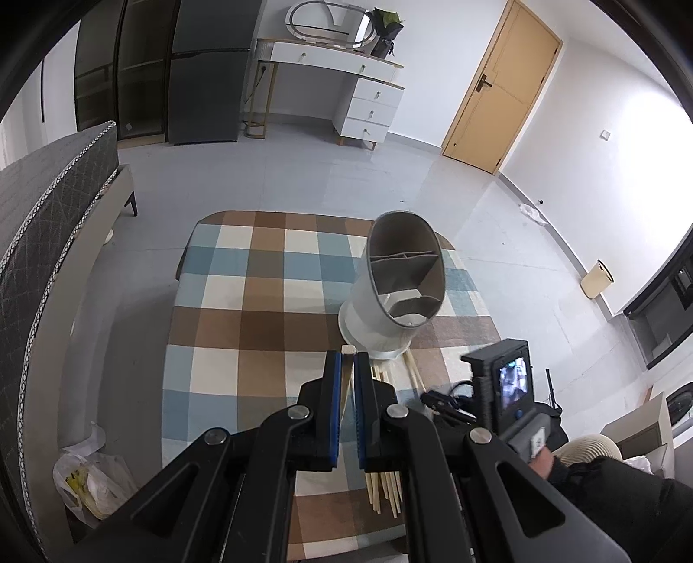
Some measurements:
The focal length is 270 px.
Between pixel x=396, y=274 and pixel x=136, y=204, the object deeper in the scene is pixel x=136, y=204.
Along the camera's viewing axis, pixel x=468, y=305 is 19.9 inches out.
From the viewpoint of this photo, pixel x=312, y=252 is 18.7 inches away.
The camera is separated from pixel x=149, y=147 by 46.7 inches.
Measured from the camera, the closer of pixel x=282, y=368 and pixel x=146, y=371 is pixel x=282, y=368.
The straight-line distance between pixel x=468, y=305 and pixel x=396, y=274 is 10.7 inches.
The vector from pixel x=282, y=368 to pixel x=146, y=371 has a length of 20.0 inches.
